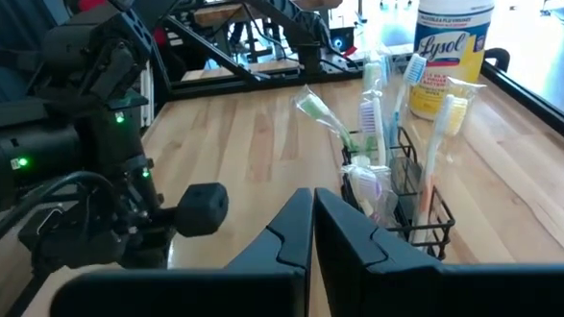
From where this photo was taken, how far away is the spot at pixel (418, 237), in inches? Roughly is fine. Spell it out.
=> eleven inches
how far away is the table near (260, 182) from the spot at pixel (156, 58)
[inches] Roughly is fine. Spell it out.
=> seventeen inches
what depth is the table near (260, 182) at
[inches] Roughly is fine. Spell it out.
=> nineteen inches
